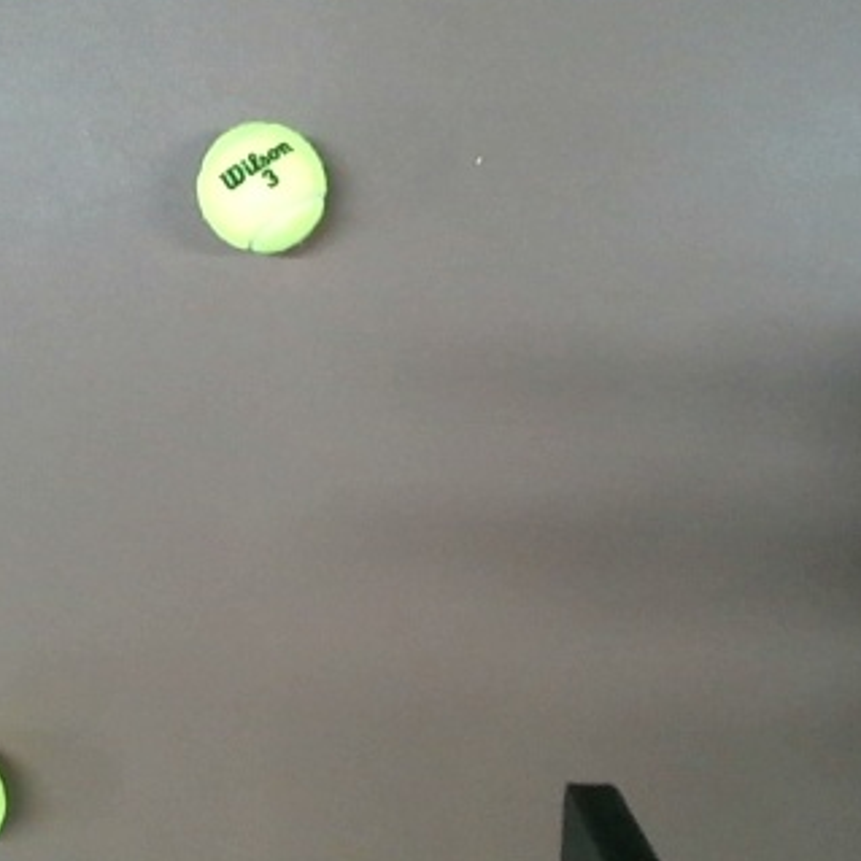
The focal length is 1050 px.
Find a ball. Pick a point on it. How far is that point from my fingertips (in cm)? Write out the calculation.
Where the fingertips would meet: at (256, 841), depth ≈ 16.4 cm
Ball: at (263, 171), depth ≈ 53.7 cm
Ahead = object depth - fingertip depth = 53.7 - 16.4 = 37.3 cm
Right of the fingertips ≈ -2.0 cm
Down from the fingertips ≈ -20.3 cm
Straight-line distance = √(ahead² + right² + down²) = √(37.3² + (-2.0)² + (-20.3)²) = 42.5 cm
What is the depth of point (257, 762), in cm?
66.9
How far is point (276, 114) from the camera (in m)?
0.589
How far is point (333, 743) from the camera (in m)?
0.666
